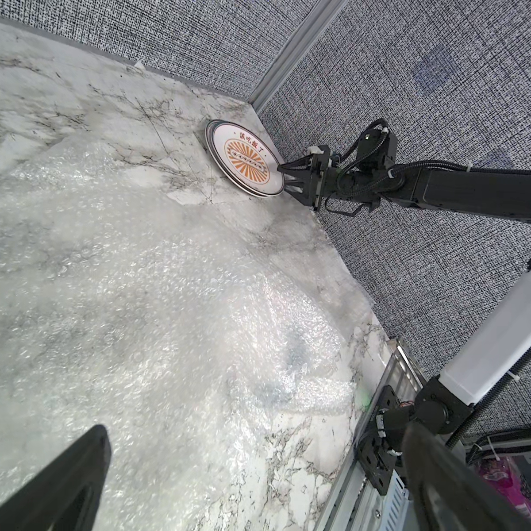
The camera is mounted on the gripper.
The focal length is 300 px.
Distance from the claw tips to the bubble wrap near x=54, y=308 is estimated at 25.1cm.
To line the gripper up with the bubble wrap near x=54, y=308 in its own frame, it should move 17.9cm left and 6.4cm down.
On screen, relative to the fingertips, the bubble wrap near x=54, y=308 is higher.
